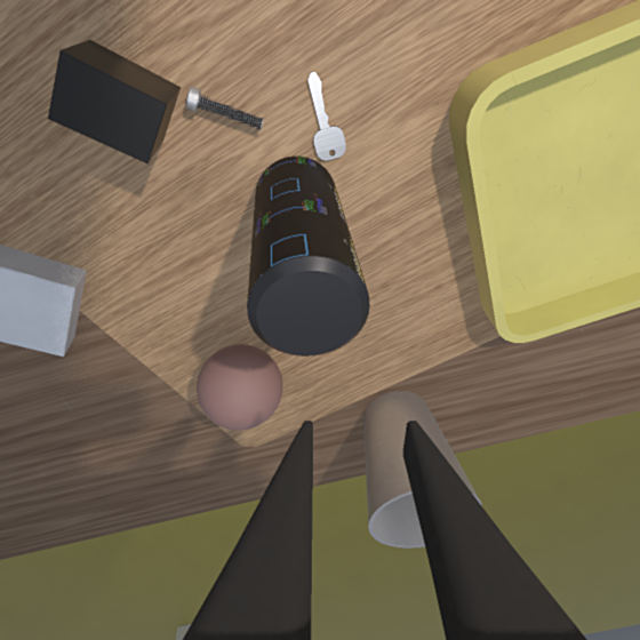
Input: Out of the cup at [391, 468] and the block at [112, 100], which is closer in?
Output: the block
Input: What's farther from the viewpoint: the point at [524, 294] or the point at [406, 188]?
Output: the point at [524, 294]
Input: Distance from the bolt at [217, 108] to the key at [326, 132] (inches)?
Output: 2.5 inches
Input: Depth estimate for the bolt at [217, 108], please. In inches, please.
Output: 9.9 inches
